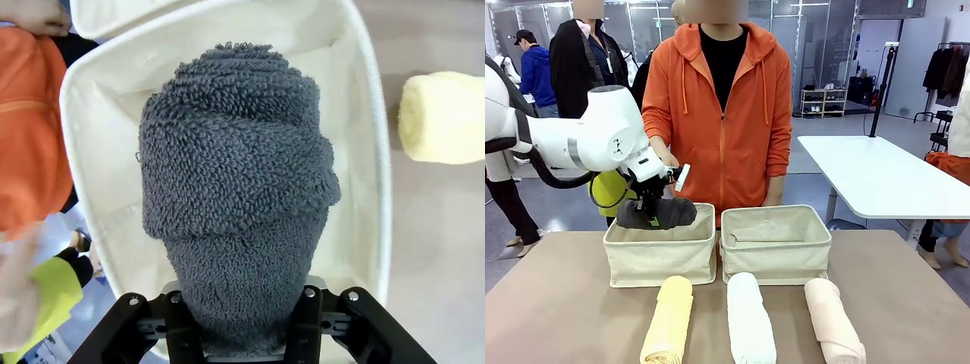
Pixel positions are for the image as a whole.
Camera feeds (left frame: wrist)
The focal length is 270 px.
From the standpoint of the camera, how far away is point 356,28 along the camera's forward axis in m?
0.118

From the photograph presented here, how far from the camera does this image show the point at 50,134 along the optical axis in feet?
1.227

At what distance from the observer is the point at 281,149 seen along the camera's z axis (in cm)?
7.6

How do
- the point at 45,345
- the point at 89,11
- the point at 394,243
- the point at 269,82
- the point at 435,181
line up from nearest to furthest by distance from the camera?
the point at 269,82
the point at 89,11
the point at 435,181
the point at 394,243
the point at 45,345

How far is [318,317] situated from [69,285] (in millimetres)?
1590

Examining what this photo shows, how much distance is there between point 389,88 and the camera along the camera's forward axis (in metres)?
0.235

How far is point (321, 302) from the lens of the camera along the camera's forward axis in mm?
101

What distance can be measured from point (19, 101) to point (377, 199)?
1.571 feet

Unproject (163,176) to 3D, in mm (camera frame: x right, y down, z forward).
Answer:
(-23, -3, 78)

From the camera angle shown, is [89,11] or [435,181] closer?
[89,11]

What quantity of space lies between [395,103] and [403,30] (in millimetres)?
80

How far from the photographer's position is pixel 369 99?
130 millimetres

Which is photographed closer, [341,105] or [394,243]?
[341,105]

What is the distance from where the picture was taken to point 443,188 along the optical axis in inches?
9.64

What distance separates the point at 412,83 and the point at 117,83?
25.7 cm

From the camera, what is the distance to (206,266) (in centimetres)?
8.5

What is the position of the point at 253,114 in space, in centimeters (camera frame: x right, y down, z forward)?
(0.3, -2.0, 7.7)

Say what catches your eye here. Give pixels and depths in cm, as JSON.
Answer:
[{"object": "dark grey towel", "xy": [239, 174], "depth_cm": 7.5}]
